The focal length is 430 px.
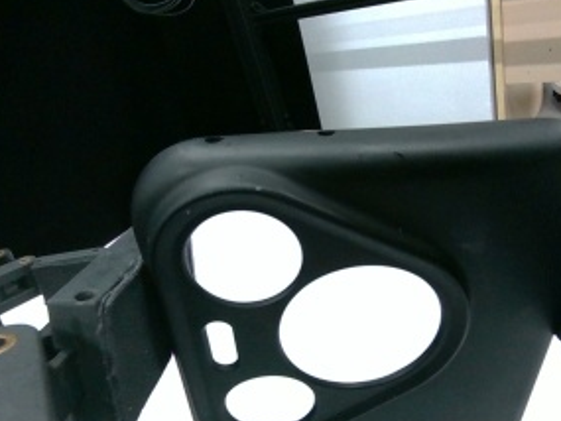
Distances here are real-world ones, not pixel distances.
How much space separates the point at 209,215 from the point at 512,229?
4.9cm

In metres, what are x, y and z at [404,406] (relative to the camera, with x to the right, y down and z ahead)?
(0.025, 0.039, 0.083)

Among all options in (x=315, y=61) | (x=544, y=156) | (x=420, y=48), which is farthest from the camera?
(x=315, y=61)

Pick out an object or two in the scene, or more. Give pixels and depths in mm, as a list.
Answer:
- black phone case (500, 207): 64 mm

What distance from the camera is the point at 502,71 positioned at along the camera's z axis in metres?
1.315

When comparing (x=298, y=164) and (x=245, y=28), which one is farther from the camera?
(x=245, y=28)

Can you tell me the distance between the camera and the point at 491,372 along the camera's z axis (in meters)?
0.077

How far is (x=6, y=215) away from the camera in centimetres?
125.7

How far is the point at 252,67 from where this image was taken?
1536 mm

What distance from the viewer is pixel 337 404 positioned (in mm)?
85

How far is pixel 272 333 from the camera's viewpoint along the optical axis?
0.248 feet

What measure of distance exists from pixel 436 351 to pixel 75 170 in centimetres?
145.8

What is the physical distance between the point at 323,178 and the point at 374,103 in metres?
1.695

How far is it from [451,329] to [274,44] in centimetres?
155.8

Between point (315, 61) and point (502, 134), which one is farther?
point (315, 61)

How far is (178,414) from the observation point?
269 mm

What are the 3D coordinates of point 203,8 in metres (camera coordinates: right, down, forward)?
(-0.256, -0.686, 1.475)

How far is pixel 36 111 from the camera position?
126.8 cm
